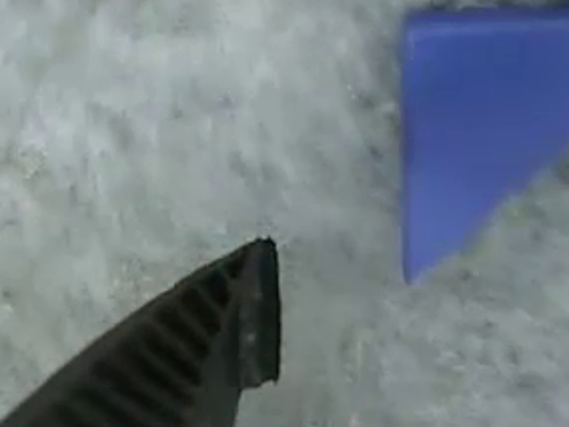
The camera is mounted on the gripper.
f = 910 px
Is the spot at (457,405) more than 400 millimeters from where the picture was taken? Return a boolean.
false

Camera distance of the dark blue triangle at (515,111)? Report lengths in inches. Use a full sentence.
The estimated depth of the dark blue triangle at (515,111) from the camera is 5.7 inches.

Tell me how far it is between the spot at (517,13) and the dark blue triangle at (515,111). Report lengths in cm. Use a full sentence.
The Euclidean distance from the spot at (517,13) to the dark blue triangle at (515,111) measures 1.6 centimeters.

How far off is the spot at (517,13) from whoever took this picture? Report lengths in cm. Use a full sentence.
From the viewpoint of this photo, the spot at (517,13) is 14.2 centimeters away.

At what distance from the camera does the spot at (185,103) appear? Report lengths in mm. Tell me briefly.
The spot at (185,103) sits 158 millimeters from the camera.

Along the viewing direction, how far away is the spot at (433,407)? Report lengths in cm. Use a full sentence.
From the lens, the spot at (433,407) is about 18.8 centimeters away.

